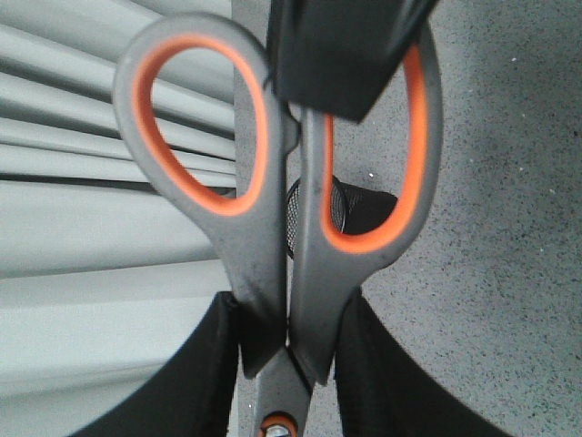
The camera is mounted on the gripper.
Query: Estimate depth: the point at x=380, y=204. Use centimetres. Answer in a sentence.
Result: Along the camera's viewing axis, the point at x=380, y=204 is 39.3 centimeters out.
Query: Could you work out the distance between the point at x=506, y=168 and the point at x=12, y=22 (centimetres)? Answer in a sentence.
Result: Measured point to point, the point at x=506, y=168 and the point at x=12, y=22 are 58.6 centimeters apart.
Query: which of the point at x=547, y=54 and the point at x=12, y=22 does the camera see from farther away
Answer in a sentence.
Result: In terms of distance to the camera, between the point at x=547, y=54 and the point at x=12, y=22 the larger belongs to the point at x=12, y=22.
